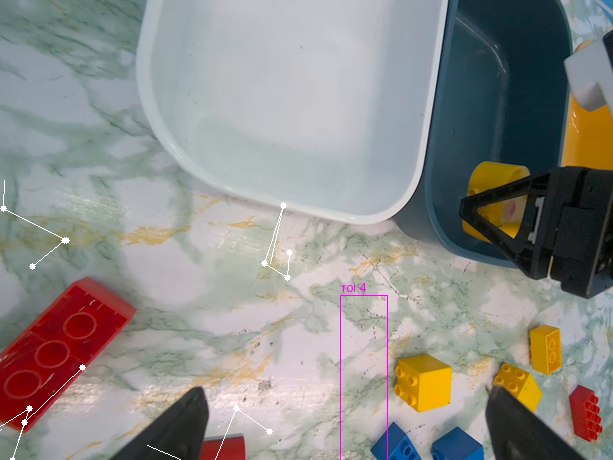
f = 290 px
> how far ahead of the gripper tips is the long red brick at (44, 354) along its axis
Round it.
approx. 4 cm
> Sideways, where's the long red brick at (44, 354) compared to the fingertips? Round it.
15 cm left
